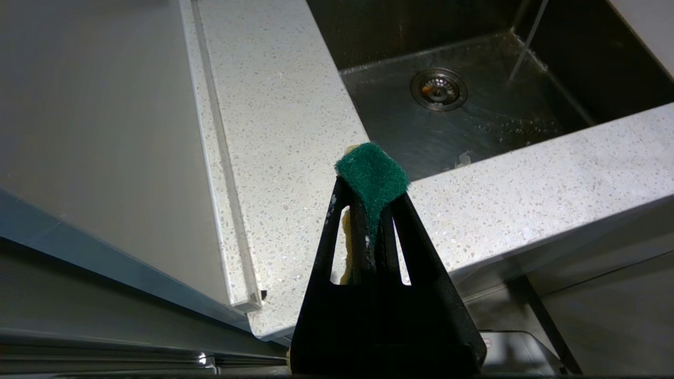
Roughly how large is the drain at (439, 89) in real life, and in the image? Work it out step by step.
Actual size ≈ 12.0 cm
Edge pixels: (410, 89), (466, 89)
Size in the image = 466 − 410 = 56 px
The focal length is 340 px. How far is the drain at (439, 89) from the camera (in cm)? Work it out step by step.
Depth = focal length × actual size ÷ size in the image = 340 × 12.0 ÷ 56 = 72.9 cm
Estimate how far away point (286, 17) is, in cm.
46.5
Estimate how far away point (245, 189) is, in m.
0.343
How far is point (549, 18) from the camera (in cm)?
68.2
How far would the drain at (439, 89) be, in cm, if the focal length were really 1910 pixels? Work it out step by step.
Depth = focal length × actual size ÷ size in the image = 1910 × 12.0 ÷ 56 = 409.3 cm
